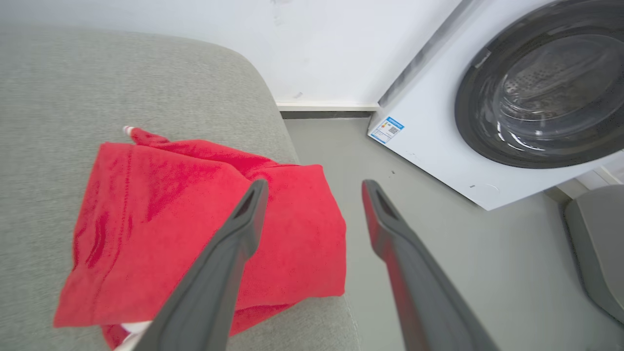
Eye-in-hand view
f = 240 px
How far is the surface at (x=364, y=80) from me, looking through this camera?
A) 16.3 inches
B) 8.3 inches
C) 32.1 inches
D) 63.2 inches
C
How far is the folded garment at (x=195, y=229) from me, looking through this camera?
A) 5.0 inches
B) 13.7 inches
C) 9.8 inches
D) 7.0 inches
D
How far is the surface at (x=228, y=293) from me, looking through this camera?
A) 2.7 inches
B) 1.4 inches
A
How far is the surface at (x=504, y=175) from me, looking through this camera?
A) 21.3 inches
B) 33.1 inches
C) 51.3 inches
B
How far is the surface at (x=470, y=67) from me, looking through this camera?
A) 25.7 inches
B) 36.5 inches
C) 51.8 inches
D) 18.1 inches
A
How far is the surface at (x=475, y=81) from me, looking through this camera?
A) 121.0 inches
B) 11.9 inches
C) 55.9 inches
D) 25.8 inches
D
